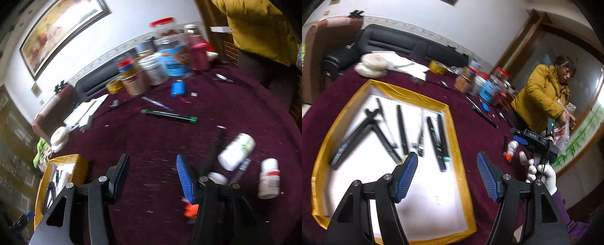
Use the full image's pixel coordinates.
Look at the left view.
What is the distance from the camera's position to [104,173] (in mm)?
229

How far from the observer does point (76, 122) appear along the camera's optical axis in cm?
47.3

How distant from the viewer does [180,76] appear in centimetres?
35.5

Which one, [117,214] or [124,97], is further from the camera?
[124,97]

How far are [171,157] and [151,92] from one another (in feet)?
0.844

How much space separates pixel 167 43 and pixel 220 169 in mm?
352

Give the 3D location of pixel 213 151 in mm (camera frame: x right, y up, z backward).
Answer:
(100, -39, -166)

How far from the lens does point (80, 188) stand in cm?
6.5

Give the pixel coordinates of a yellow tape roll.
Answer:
[113, 85]

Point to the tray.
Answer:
(75, 160)

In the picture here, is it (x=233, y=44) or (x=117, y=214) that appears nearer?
(x=117, y=214)

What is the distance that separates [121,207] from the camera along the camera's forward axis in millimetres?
163

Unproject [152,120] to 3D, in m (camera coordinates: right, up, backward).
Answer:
(0.002, 0.017, -0.287)

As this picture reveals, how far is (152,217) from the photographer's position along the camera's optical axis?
0.137 metres

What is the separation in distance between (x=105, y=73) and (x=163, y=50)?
4.152 feet

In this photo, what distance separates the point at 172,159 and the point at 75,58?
1961mm

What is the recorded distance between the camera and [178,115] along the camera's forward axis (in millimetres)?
250

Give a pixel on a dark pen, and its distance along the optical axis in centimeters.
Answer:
[215,148], 16.7 centimeters

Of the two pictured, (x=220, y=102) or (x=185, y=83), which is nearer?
(x=220, y=102)

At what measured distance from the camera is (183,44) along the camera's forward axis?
28.1 cm
